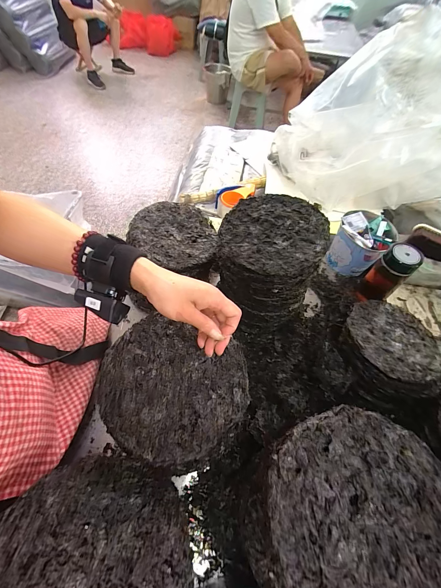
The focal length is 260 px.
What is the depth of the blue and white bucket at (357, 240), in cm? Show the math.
Edge pixels: (385, 217), (331, 270)
Real span ≈ 22.2 cm
Span in pixels = sqrt((385 - 331)^2 + (270 - 217)^2) = 76 px
Distance from the camera = focal length * real span / span in pixels = 260 * 22.2 / 76 = 75.9 cm
